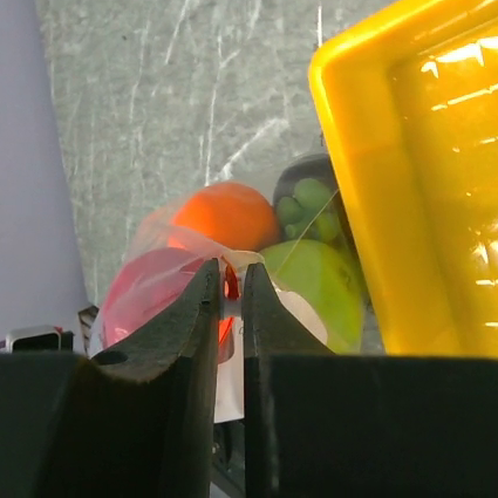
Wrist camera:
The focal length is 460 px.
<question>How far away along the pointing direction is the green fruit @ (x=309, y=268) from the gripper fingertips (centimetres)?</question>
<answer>Something like 6.1cm.</answer>
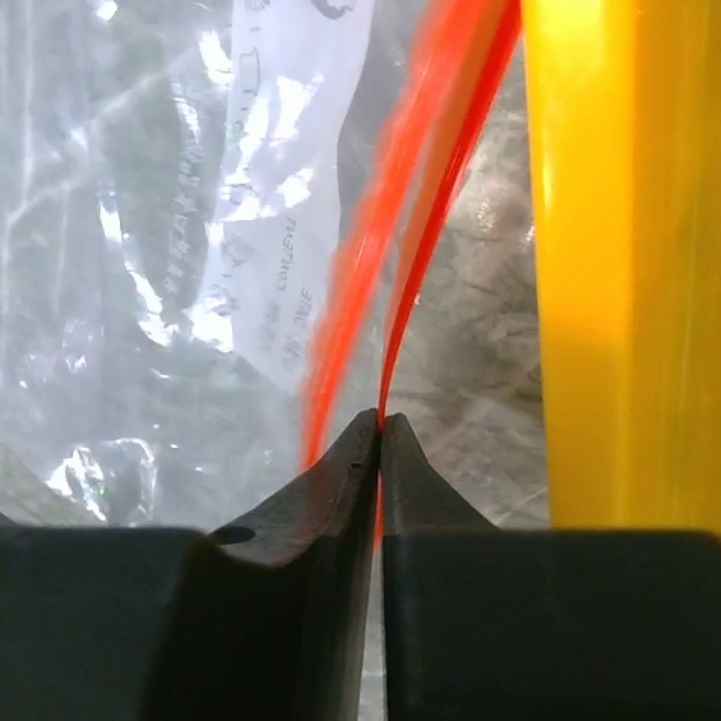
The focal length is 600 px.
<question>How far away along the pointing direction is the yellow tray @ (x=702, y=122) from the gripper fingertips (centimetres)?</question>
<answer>Something like 2.0cm.</answer>
